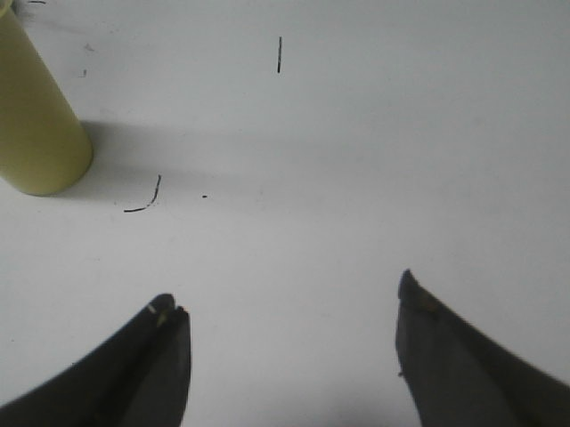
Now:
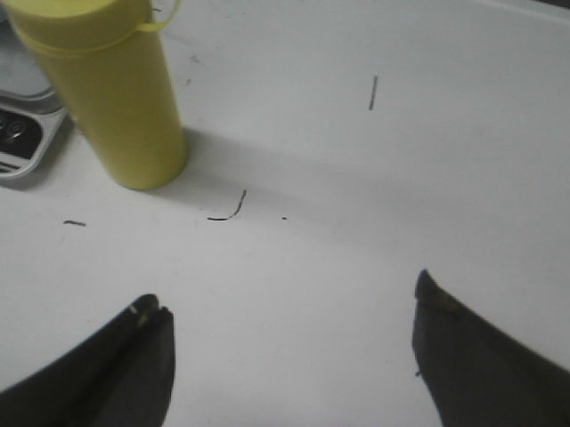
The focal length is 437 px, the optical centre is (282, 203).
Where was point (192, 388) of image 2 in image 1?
hidden
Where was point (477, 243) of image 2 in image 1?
[401, 187]
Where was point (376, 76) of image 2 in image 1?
[280, 36]
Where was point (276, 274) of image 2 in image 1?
[204, 254]
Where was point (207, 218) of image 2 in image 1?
[124, 211]
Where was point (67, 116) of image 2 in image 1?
out of view
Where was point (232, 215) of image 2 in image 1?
[149, 204]
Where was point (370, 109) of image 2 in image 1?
[278, 72]
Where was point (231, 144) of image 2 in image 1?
[138, 131]
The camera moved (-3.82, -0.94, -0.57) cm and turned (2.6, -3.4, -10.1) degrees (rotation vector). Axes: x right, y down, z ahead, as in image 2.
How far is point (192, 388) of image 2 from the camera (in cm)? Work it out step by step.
Same point in image 1: hidden, so can't triangulate
Depth by eye ≈ 27.3 cm
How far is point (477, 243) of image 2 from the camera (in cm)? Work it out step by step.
Same point in image 1: (401, 187)
Lens distortion: small
Corrected for the turn = (401, 187) rotated by (-2.6, 3.4, 10.1) degrees = (429, 230)
Disparity in x = 429 − 477 = -48 px
Pixels from centre = 429 − 282 = 147 px
Depth = (focal length × move right − pixels from centre × move ahead) / disparity = (437 × (-3.82) − 147 × (-0.57)) / (-48) = (-1669.34 − (-83.79)) / (-48) = -1585.55 / (-48) = 33.0 cm
